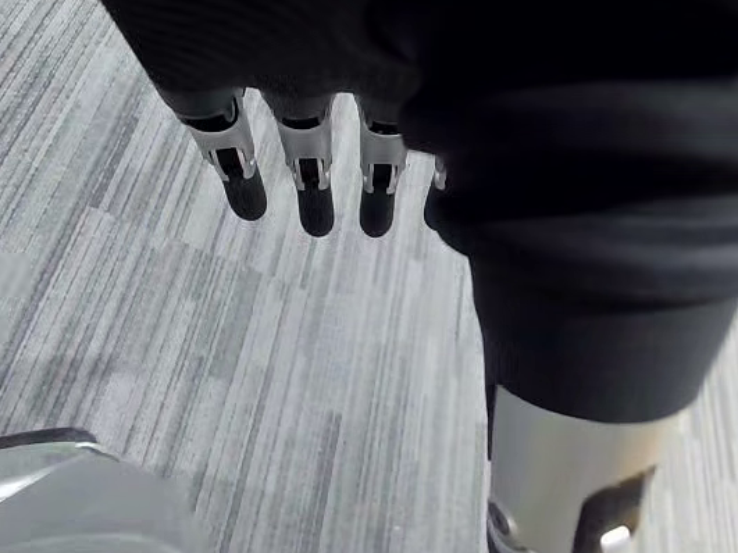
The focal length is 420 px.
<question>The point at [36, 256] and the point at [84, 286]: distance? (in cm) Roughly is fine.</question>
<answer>Close to 5 centimetres.</answer>
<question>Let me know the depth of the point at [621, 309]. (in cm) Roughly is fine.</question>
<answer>It's roughly 9 centimetres from the lens.</answer>
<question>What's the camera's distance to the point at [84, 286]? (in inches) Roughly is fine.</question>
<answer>Estimated at 19 inches.</answer>
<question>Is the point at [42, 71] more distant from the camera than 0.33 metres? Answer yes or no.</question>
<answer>Yes</answer>
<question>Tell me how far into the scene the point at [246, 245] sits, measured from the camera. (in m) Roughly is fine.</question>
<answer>The depth is 0.57 metres.</answer>
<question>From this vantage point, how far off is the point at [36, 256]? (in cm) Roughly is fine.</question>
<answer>I'd estimate 47 centimetres.</answer>
